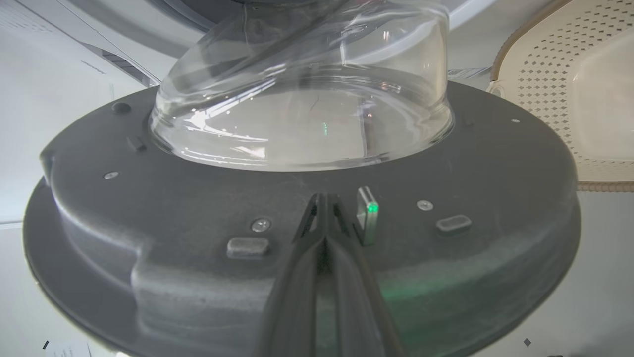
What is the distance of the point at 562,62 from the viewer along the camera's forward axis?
28.5 centimetres

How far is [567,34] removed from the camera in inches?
10.06

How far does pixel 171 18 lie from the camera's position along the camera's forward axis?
0.25 m

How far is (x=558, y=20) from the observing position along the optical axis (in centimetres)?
24.5

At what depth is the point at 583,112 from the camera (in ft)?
1.02

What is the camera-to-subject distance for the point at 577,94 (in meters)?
0.31

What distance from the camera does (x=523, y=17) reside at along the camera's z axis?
252 mm

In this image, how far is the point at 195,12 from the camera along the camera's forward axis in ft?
0.85

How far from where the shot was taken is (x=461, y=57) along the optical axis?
0.34 m
